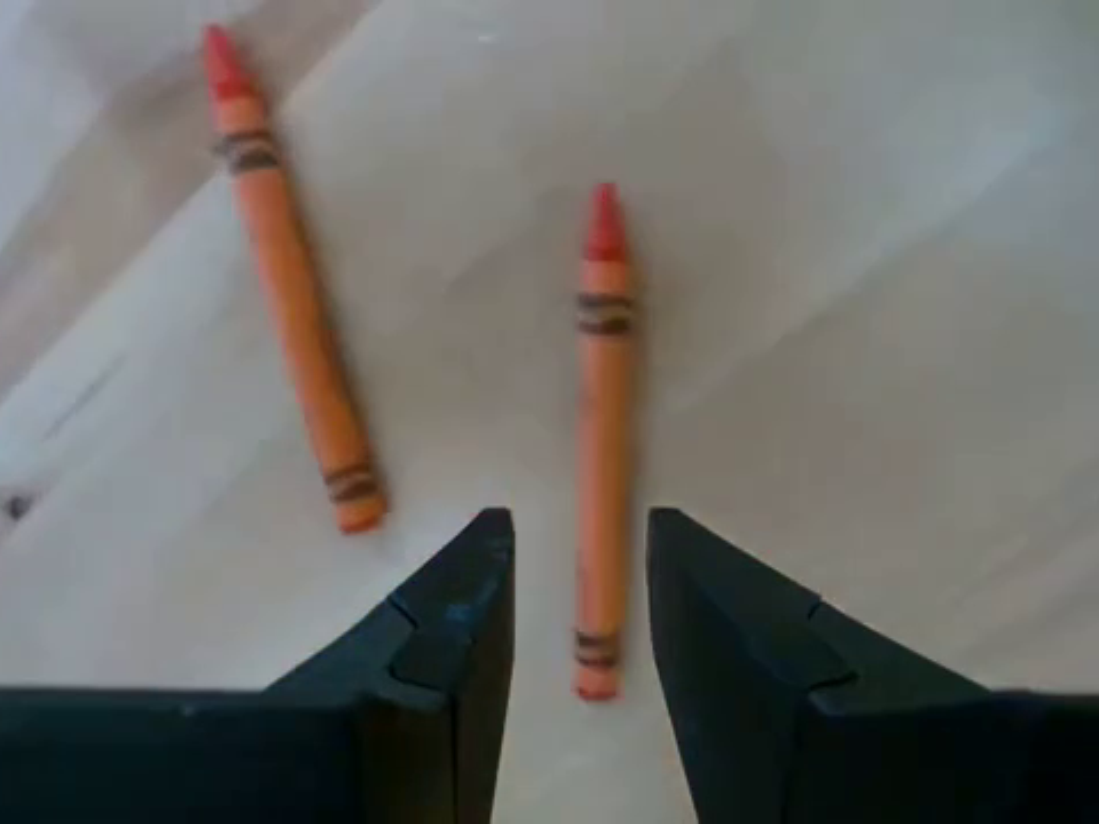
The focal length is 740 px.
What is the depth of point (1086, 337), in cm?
11.5
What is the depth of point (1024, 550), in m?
0.123
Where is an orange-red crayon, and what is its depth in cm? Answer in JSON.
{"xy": [603, 298], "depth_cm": 12.2}
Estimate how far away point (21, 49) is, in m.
0.132
